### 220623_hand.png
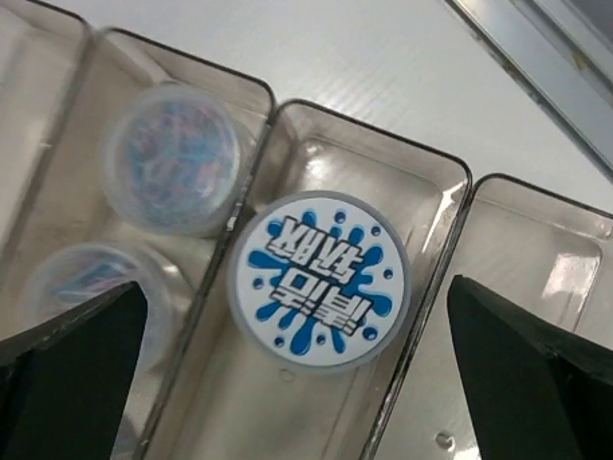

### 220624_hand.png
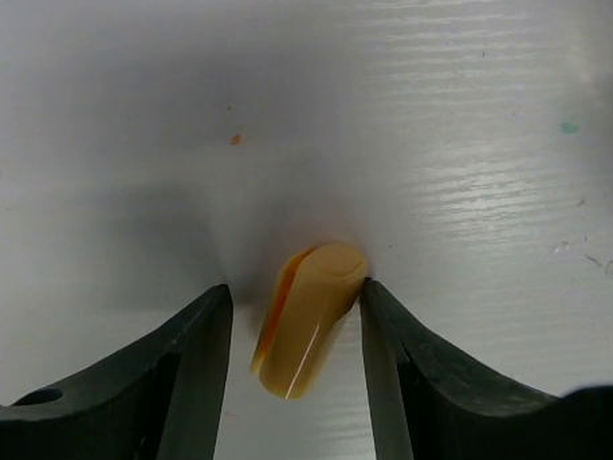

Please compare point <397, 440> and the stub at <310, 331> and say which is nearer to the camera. point <397, 440>
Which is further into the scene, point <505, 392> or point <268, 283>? point <268, 283>
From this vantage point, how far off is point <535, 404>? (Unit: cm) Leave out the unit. 6.3
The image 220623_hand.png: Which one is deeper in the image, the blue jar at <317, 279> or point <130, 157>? point <130, 157>
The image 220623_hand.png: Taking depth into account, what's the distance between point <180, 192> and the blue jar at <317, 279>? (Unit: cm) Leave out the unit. 6.9
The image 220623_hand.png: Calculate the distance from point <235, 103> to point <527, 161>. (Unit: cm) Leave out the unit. 14.0
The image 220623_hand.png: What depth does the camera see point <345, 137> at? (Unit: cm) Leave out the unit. 24.7
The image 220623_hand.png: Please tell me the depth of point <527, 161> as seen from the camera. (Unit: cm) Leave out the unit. 25.0
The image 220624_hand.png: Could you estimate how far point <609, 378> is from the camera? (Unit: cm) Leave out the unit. 16.7
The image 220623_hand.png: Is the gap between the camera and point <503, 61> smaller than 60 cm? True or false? true
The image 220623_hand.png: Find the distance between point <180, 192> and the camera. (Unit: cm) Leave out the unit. 21.3
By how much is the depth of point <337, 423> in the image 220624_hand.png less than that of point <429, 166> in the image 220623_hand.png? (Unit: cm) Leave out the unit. 7.5
